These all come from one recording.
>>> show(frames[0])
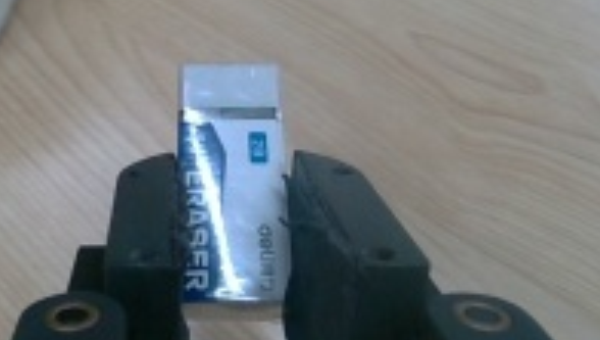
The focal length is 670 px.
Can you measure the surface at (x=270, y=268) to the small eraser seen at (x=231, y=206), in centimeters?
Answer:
1.0 centimetres
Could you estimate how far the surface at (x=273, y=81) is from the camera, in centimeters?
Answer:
9.9 centimetres
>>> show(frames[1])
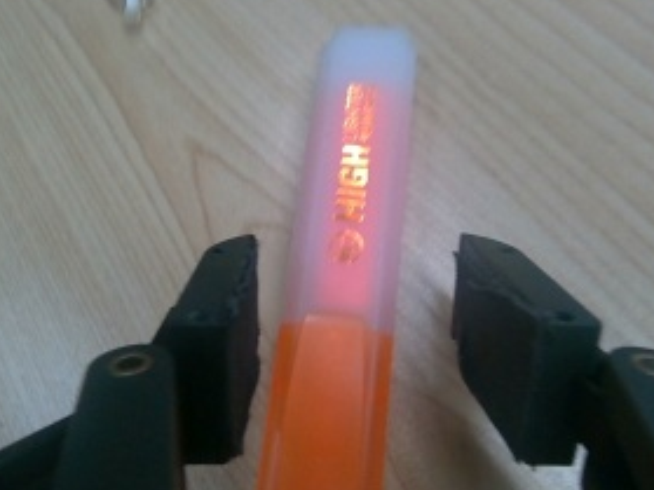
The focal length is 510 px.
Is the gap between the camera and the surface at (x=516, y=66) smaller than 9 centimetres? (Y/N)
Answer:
N
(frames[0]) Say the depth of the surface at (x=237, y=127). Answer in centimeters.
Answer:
9.5 centimetres
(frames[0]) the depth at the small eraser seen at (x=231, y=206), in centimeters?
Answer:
9.0 centimetres
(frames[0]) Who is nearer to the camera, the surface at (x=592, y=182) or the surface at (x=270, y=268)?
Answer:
the surface at (x=270, y=268)
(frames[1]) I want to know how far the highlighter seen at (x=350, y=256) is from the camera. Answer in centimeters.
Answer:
10.8 centimetres
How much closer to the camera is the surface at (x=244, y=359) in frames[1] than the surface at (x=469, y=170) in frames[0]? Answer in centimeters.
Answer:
9.5 centimetres
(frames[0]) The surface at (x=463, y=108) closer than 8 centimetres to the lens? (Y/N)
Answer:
N
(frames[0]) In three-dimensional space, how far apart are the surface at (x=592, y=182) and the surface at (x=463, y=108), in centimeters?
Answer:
3.4 centimetres
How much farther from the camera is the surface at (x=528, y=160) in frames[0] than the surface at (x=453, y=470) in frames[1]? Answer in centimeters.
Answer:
7.2 centimetres
